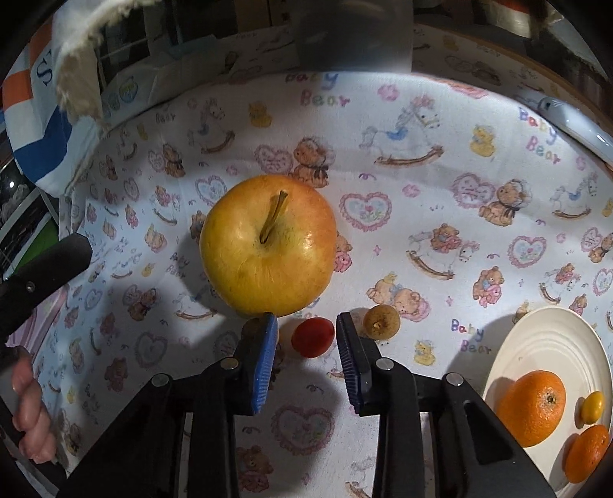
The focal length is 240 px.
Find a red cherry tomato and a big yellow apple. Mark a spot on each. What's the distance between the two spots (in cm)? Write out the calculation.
Red cherry tomato: at (312, 337), depth ≈ 13.5 cm
Big yellow apple: at (267, 245), depth ≈ 12.2 cm
Offset across the image ≈ 5.9 cm
Depth offset = 13.5 - 12.2 = 1.3 cm
Total distance = √(offset across the image² + depth offset²) = √(5.9² + 1.3²) = 6.0 cm
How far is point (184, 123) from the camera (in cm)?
14.2
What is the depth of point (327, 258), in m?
0.126
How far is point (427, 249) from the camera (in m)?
0.154
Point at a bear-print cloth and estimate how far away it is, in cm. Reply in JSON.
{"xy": [421, 214], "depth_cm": 13.9}
